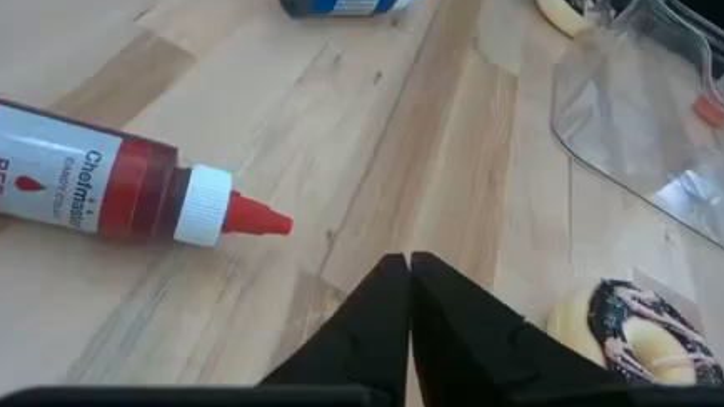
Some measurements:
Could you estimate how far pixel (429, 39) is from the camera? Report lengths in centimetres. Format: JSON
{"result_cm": 38.9}
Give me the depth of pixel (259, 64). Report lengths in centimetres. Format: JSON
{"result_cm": 28.6}
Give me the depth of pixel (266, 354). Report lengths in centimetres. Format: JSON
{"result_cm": 18.5}
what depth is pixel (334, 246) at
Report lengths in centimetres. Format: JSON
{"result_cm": 22.8}
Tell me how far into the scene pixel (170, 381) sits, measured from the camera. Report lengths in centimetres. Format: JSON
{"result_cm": 16.7}
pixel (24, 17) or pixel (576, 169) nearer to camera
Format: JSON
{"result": "pixel (24, 17)"}
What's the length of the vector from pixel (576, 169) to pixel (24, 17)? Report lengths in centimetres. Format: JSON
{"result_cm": 32.3}
